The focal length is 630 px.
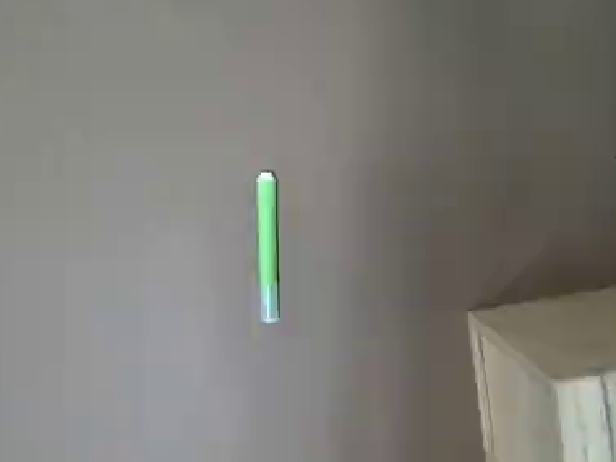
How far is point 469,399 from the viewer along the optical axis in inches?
22.45

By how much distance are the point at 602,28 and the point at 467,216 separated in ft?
0.631

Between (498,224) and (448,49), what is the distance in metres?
0.156

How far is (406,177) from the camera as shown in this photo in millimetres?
558

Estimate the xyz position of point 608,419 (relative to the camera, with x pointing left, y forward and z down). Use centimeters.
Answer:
(-17.6, 35.9, 11.0)

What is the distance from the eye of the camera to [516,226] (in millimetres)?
561

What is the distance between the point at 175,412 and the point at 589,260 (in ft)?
1.314

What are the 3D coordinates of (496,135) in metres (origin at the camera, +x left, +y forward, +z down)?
(-0.163, 0.556, -0.082)

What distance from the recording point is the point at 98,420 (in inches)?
22.44

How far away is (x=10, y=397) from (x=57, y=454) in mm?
69

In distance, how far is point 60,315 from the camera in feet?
1.850

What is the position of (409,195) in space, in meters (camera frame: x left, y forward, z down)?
(-0.089, 0.559, -0.030)

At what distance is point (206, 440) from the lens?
57.2cm

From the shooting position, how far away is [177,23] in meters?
0.549

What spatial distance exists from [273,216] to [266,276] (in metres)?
0.054

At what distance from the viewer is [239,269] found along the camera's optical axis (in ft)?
1.844

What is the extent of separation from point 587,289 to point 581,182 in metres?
0.096

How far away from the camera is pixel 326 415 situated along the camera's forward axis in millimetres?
571
